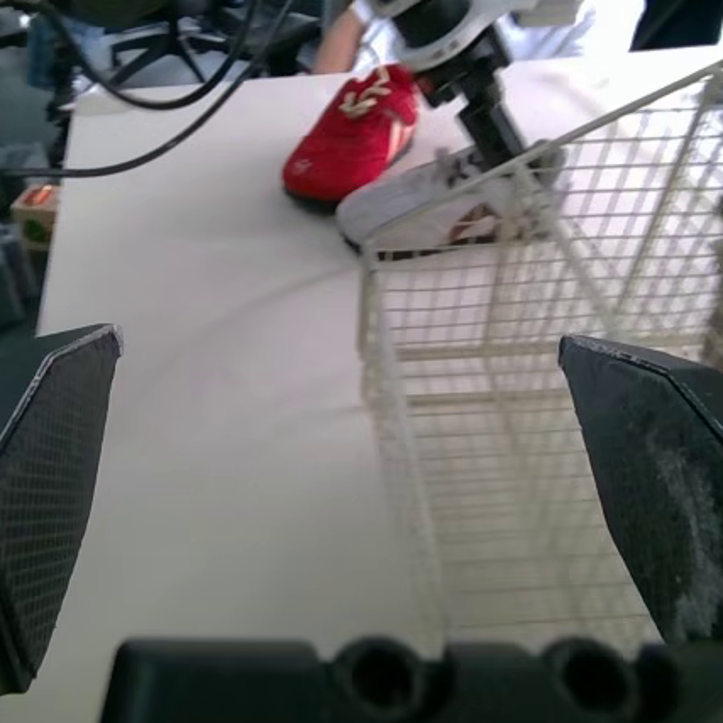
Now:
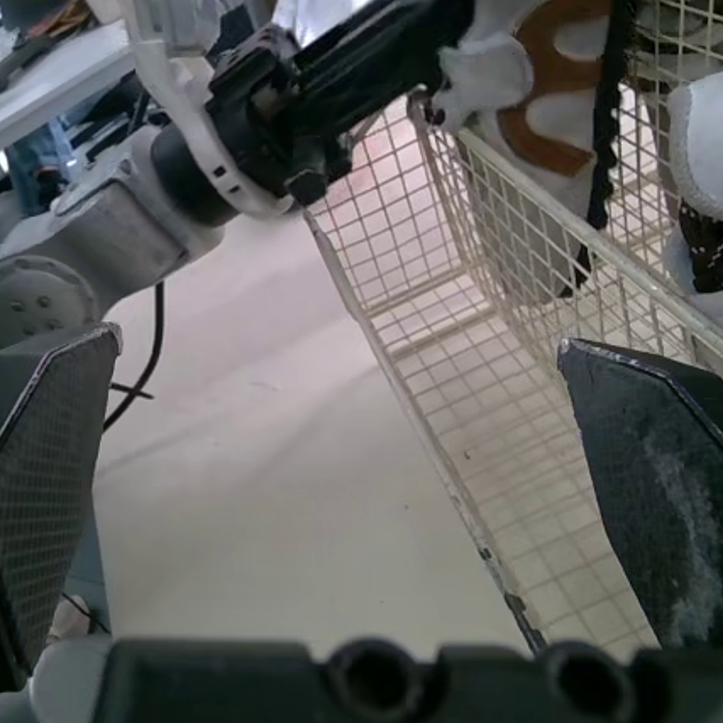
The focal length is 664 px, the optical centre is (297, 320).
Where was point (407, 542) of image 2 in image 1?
[342, 603]
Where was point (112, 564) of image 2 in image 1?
hidden
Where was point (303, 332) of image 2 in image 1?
[301, 344]
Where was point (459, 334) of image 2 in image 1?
[454, 412]
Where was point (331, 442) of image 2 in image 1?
[295, 469]
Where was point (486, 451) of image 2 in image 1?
[447, 542]
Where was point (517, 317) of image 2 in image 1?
[516, 420]
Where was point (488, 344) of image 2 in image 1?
[479, 434]
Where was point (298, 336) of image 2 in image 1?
[295, 345]
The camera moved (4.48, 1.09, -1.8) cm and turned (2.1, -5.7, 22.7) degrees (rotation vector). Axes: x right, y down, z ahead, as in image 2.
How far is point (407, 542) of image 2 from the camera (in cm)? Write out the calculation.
In image 1: (342, 603)
Lens distortion: small
Corrected for the turn = (342, 603) rotated by (-2.1, 5.7, -22.7) degrees = (524, 583)
Parallax in x = 524 − 407 = 117 px
Pixels from centre = 524 − 297 = 227 px
Depth = (focal length × move right − pixels from centre × move ahead) ÷ parallax = (664 × 4.48 − 227 × (-1.8)) ÷ 117 = (2974.72 − (-408.6)) ÷ 117 = 3383.32 ÷ 117 = 28.9 cm
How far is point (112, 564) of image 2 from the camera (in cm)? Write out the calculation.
In image 1: hidden, so can't triangulate
Depth ≈ 34.5 cm
